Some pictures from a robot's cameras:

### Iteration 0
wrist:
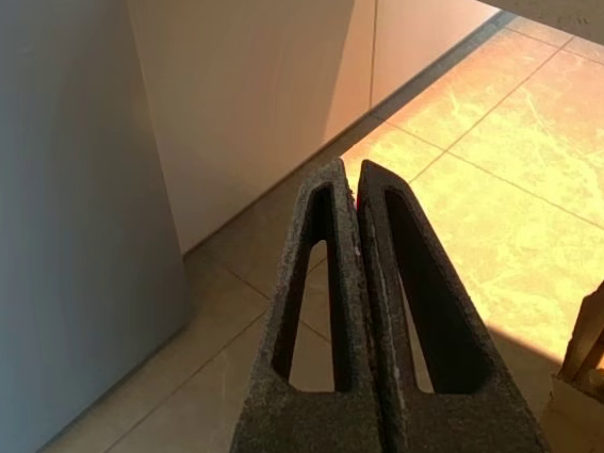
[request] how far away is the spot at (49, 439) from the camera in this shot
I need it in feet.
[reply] 3.6 ft
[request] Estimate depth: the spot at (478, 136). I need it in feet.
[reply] 5.2 ft
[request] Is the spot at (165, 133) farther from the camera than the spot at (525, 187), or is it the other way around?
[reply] The spot at (525, 187)

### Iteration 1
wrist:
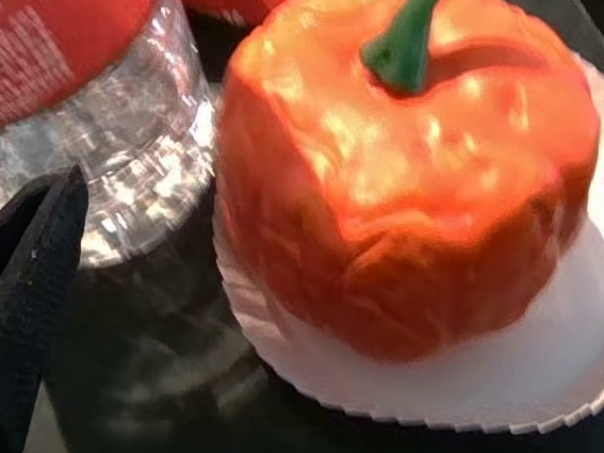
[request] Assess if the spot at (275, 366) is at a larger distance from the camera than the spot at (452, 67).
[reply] Yes
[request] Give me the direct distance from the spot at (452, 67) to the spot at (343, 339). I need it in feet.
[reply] 0.2 ft
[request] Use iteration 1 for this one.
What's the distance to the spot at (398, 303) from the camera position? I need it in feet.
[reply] 0.4 ft
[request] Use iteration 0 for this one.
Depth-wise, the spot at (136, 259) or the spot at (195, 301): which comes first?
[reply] The spot at (136, 259)
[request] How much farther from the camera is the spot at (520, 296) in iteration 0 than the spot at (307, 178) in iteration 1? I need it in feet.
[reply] 3.8 ft
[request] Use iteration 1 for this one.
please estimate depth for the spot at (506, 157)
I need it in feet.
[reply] 0.4 ft
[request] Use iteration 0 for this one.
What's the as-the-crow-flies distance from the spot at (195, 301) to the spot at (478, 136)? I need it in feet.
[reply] 2.5 ft
